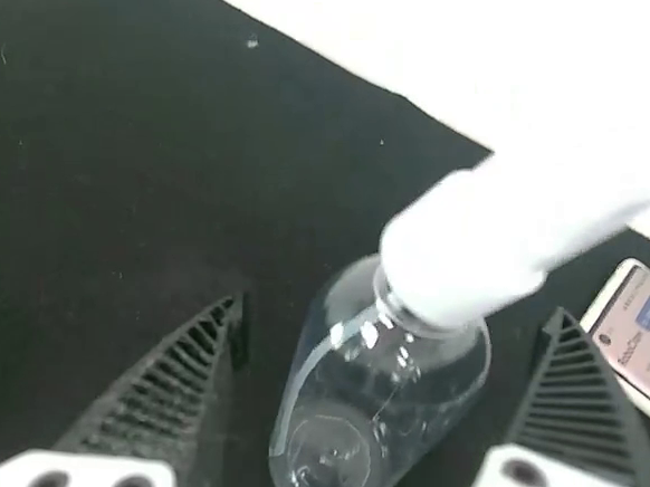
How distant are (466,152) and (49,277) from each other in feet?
0.741

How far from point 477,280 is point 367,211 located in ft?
0.534

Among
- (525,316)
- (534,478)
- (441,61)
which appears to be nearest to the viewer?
(534,478)

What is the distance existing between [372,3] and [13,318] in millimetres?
271

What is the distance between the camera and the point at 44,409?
166 millimetres

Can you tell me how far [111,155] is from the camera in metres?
0.242

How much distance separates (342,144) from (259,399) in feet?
0.497

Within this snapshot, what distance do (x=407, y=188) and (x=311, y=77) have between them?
0.327ft

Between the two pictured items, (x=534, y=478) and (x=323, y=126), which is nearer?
(x=534, y=478)

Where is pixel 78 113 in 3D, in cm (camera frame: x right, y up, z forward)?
(-12.7, 6.7, 25.7)

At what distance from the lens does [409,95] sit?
1.105 ft

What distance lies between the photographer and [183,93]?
0.283 meters

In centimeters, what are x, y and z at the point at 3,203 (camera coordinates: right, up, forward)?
(-13.8, 1.7, 21.4)

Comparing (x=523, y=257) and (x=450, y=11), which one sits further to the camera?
(x=450, y=11)

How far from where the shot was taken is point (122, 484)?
0.073 m

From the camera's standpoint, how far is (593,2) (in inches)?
10.19

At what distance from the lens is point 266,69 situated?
12.23 inches

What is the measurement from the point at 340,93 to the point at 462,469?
0.215 meters

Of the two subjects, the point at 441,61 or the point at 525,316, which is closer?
the point at 525,316

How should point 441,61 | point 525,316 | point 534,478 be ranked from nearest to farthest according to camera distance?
point 534,478 < point 525,316 < point 441,61

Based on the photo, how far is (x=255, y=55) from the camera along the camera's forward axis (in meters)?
0.319

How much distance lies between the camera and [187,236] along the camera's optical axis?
220mm

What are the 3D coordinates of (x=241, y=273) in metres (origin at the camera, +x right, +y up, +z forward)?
(-0.035, -0.013, 0.213)
